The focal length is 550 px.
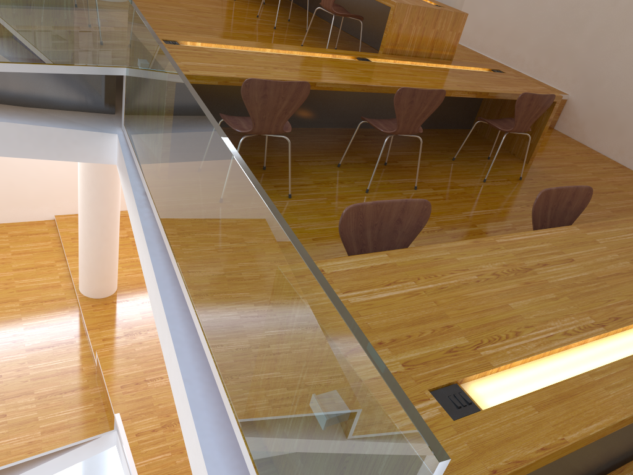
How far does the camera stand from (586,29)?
5.47m

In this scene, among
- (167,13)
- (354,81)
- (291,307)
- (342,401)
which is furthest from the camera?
(167,13)

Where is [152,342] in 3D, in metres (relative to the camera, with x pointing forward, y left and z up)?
(5.81, 1.73, -1.12)

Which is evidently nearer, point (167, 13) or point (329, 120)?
point (329, 120)

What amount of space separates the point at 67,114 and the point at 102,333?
10.3 feet

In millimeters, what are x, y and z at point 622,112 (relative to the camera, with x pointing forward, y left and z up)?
(5247, -2926, 1192)

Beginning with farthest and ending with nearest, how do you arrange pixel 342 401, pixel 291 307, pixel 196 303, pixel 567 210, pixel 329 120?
pixel 329 120
pixel 567 210
pixel 196 303
pixel 291 307
pixel 342 401

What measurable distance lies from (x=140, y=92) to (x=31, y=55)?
66 cm

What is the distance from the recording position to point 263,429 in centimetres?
161

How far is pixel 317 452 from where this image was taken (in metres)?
1.29

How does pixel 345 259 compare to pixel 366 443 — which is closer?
pixel 366 443

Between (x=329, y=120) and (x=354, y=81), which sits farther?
(x=329, y=120)

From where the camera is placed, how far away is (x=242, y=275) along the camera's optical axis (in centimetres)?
169

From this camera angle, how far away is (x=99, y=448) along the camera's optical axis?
5.11m

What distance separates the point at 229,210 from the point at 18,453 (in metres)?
4.18

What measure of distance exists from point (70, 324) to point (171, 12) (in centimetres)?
350

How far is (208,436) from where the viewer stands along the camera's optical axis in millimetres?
2083

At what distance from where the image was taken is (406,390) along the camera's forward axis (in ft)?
4.10

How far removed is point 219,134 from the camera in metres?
1.82

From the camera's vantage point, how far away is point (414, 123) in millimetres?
3407

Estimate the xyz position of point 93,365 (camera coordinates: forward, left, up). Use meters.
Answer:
(5.66, 2.30, -1.32)

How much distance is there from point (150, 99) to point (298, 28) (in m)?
3.15

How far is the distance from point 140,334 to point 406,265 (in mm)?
5012
